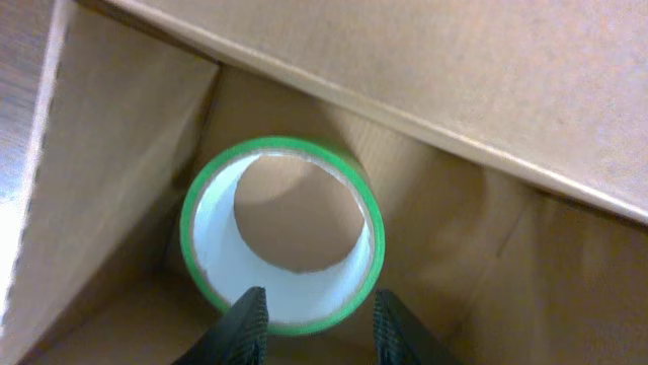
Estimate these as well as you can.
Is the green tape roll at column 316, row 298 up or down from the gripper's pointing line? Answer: down
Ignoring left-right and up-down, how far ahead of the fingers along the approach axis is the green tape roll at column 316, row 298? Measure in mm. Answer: 55
